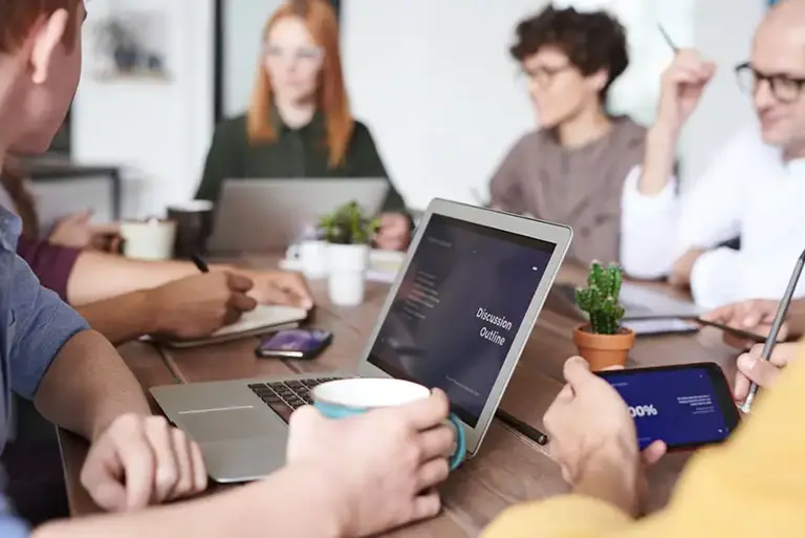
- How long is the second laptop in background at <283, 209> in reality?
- 29 cm
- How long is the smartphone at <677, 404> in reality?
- 13 cm
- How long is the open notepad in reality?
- 18 cm
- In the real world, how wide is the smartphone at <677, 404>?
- 8 cm
